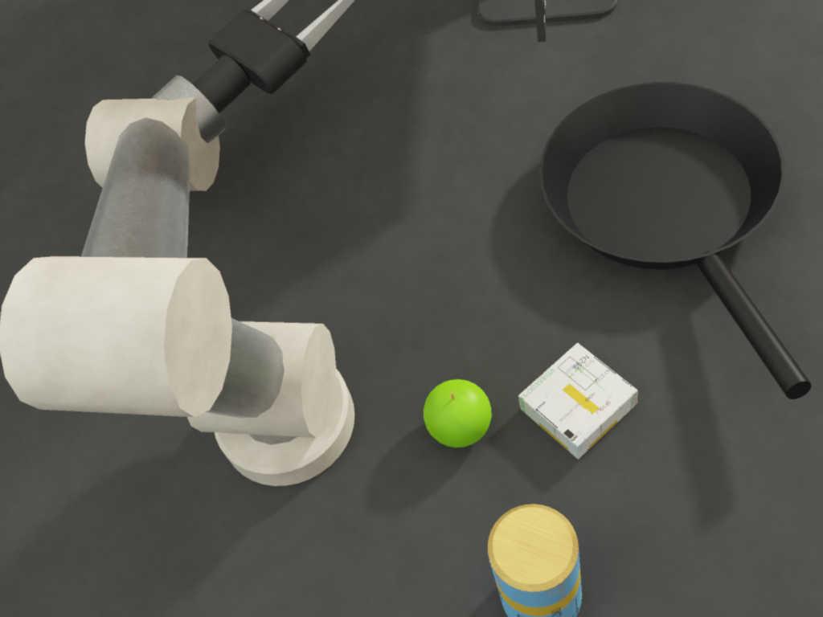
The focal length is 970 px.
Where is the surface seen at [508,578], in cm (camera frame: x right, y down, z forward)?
(6.9, 19.3, 69.4)

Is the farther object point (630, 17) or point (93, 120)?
point (630, 17)

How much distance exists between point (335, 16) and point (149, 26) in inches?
14.52

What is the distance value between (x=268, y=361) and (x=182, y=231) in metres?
0.122

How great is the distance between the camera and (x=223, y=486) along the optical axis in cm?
91.0

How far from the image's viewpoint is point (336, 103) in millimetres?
1171

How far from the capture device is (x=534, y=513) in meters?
0.717

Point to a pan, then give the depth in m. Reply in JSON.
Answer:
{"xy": [672, 190], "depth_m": 1.009}

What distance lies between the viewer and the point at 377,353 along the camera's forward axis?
96.3 centimetres

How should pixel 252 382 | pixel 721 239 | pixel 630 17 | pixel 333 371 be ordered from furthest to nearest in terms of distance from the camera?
pixel 630 17, pixel 721 239, pixel 333 371, pixel 252 382

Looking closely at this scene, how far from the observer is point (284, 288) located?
1028mm

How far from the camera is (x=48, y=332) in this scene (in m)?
0.575

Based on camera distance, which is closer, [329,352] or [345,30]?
[329,352]

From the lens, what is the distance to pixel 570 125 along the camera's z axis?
103.7cm

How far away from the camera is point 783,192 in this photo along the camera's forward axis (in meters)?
0.989

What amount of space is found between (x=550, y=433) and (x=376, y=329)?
8.29 inches

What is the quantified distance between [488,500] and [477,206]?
0.337 m

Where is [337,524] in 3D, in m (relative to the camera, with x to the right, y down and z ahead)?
(-0.067, 0.194, 0.870)
